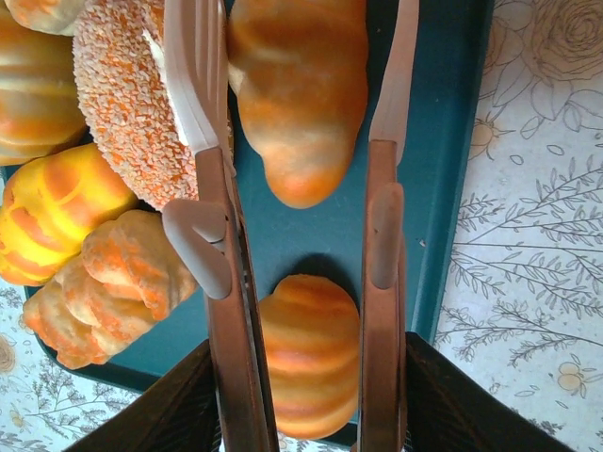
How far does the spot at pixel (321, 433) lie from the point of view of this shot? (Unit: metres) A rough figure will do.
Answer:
0.18
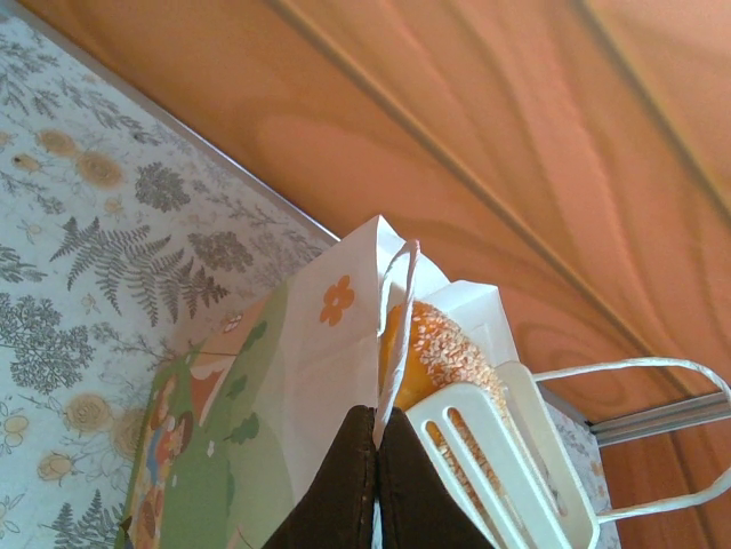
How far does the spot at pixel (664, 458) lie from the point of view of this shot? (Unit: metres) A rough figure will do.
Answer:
0.83
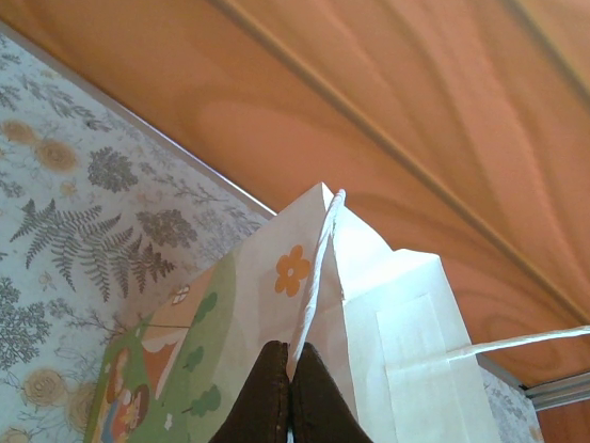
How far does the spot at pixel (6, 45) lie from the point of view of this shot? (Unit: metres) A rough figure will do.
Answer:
0.45
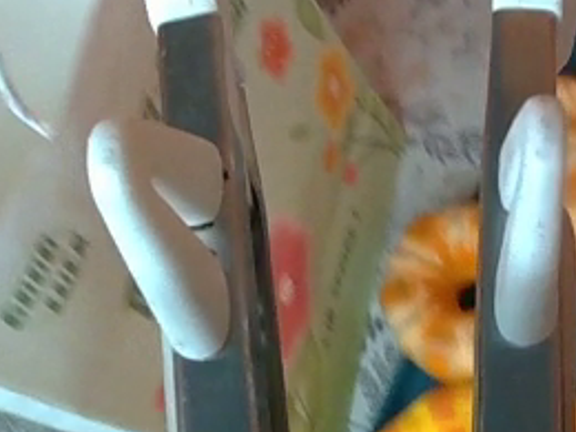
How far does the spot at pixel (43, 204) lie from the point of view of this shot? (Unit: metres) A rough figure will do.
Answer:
0.25
